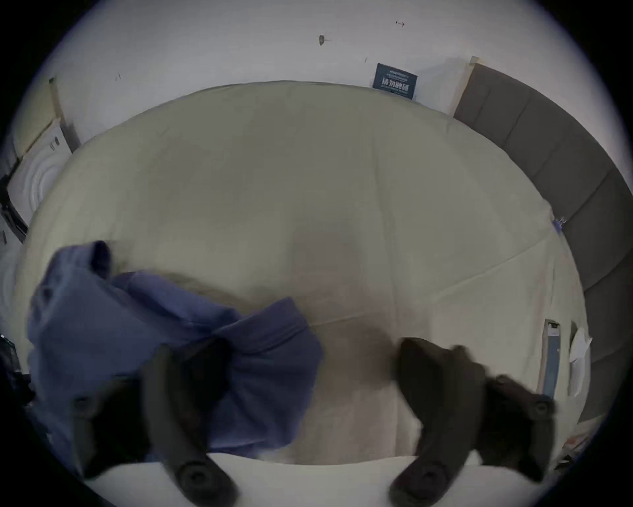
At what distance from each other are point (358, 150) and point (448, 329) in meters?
0.224

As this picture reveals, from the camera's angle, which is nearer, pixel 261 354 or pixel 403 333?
pixel 261 354

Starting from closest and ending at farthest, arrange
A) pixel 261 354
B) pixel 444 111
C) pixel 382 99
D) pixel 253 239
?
pixel 261 354 → pixel 253 239 → pixel 382 99 → pixel 444 111

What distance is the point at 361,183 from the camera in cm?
18.2

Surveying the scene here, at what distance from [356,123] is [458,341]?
343 mm

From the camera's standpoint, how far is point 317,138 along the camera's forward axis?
234 millimetres

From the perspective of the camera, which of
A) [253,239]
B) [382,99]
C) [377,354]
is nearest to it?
[377,354]

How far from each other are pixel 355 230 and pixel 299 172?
94 millimetres

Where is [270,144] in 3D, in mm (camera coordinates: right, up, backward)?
(-64, 150, -225)

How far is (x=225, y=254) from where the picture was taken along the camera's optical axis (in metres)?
0.140

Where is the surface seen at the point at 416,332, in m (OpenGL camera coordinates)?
(0.071, -0.055, -0.113)

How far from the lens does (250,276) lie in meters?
0.132

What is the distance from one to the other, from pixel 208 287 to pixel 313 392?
0.104 meters

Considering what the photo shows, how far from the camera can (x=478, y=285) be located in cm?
12.7

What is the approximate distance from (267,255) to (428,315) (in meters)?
0.130

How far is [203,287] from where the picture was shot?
126 mm

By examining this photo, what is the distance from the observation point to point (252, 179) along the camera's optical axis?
0.185 m

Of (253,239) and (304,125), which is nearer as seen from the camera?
(253,239)

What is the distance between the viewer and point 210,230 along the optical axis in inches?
5.96

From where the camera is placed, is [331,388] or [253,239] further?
[253,239]

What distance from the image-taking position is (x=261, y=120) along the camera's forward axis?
284mm

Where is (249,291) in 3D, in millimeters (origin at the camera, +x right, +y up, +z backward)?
(-48, -27, -126)

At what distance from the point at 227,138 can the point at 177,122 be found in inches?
13.47
